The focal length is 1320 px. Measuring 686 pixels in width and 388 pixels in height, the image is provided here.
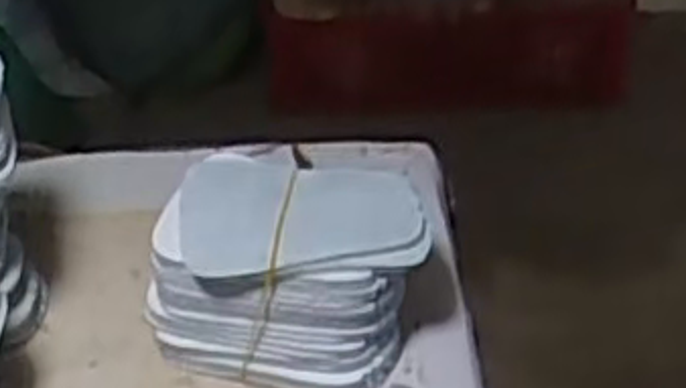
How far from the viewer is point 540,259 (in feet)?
5.82

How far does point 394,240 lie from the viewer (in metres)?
0.52

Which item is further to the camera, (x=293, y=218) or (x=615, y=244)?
(x=615, y=244)

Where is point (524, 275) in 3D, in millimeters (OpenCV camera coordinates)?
(238, 107, 1743)

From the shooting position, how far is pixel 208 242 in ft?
1.70

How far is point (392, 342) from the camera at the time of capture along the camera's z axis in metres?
0.53

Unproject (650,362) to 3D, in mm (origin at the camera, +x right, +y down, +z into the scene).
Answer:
(396, 218, 1711)

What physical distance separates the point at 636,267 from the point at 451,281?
4.173ft

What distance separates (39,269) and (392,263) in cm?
17.8

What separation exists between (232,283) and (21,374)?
106mm

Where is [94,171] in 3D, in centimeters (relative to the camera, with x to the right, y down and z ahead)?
(-12.4, -1.1, 65.5)

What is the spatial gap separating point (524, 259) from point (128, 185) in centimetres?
115.6

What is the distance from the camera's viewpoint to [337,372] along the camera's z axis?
527 mm

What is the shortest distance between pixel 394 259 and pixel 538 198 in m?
1.36

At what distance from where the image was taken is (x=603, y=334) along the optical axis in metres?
1.72

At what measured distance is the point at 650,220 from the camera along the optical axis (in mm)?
1881

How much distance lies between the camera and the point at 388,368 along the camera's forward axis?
532 mm

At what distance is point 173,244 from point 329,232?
2.49 inches

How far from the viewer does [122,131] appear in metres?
2.33
